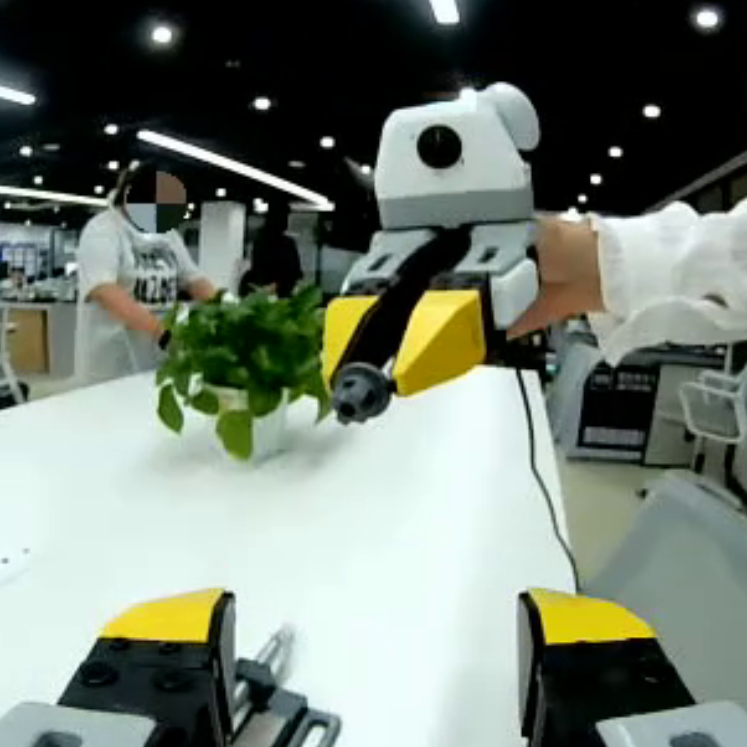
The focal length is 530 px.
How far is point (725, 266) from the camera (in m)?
0.272
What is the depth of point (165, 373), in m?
0.841
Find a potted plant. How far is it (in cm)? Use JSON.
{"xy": [239, 353], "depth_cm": 82.0}
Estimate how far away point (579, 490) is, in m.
2.431
